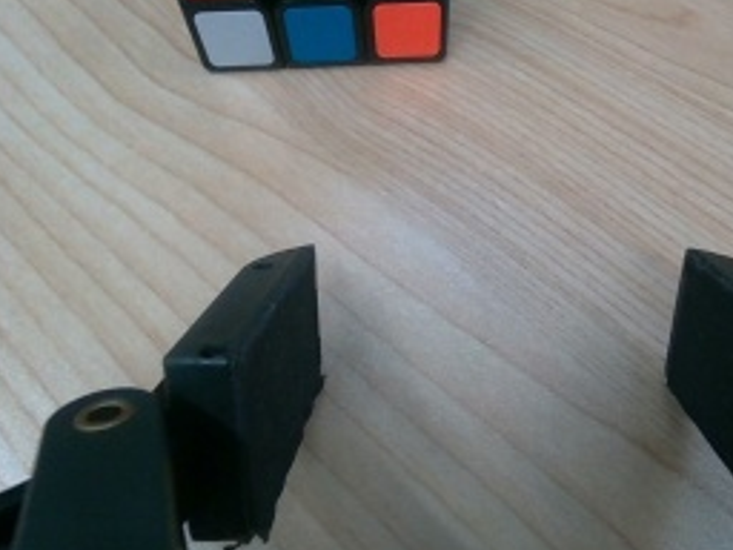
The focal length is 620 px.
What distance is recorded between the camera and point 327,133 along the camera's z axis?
135mm

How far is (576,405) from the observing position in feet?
0.33

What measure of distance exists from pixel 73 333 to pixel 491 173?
84 millimetres

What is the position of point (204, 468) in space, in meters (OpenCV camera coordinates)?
(-0.016, 0.020, 0.066)

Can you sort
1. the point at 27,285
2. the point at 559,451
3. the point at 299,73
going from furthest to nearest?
the point at 299,73
the point at 27,285
the point at 559,451

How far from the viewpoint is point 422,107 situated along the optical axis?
13.7 cm

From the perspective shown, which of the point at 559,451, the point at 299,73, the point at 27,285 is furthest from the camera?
the point at 299,73

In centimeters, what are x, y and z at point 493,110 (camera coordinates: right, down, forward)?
(2.8, -3.7, 13.5)

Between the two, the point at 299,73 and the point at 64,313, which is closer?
the point at 64,313

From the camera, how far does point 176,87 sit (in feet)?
0.47

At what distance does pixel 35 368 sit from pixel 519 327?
0.08m

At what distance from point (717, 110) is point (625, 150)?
0.03 metres

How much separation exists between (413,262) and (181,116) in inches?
2.46

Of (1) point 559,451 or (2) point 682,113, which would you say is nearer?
(1) point 559,451

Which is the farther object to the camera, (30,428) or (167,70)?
(167,70)

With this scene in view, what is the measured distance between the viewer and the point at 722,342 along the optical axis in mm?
75

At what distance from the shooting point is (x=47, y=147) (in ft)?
0.45

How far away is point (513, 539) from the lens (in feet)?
0.30

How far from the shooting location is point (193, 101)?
0.14 m

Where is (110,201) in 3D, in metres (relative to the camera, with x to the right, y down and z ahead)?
(-0.050, -0.015, 0.129)

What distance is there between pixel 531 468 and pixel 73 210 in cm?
9.9

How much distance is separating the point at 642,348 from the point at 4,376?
0.361 ft

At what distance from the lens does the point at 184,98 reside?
5.60 inches
